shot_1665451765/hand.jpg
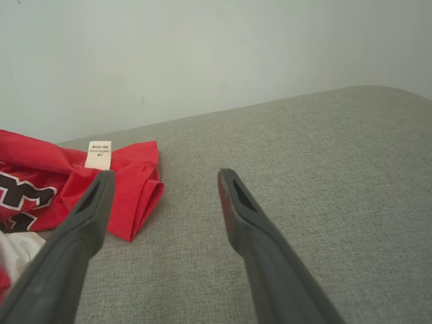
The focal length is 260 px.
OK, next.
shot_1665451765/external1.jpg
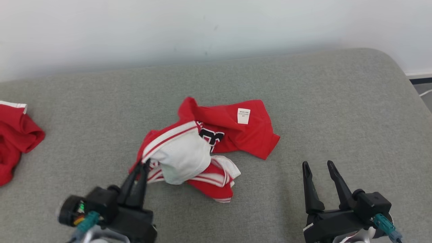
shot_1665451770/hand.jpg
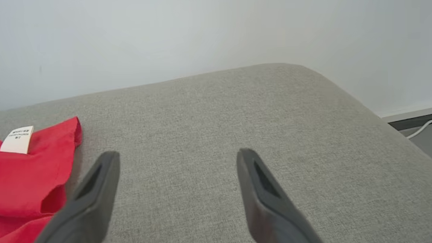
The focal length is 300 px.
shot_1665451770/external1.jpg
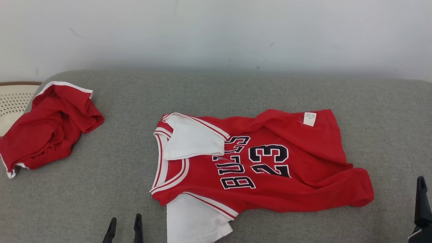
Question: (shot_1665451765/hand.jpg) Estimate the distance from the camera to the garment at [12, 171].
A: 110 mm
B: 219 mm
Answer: B

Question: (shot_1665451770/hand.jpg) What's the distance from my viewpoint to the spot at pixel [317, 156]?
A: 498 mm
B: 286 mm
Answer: B

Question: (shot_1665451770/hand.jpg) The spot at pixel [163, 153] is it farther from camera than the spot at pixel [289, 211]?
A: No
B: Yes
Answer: B

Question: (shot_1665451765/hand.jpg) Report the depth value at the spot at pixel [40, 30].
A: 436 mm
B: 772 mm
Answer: A

